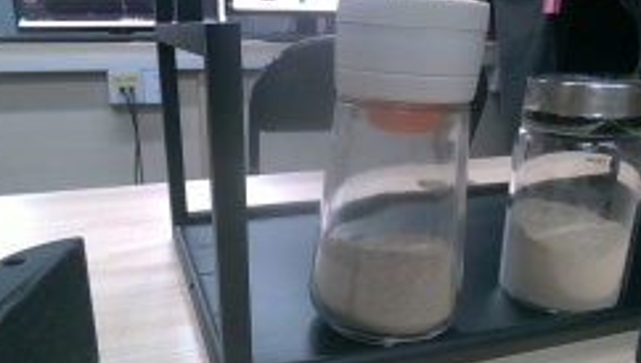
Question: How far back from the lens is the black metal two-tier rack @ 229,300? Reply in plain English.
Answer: In camera coordinates, the black metal two-tier rack @ 229,300 has a depth of 9.2 inches.

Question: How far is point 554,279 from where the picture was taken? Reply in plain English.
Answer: Relative to the camera, point 554,279 sits at a depth of 12.7 inches.

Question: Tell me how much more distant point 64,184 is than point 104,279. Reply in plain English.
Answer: The camera's distance to point 64,184 is greater than its distance to point 104,279 by 47.4 inches.

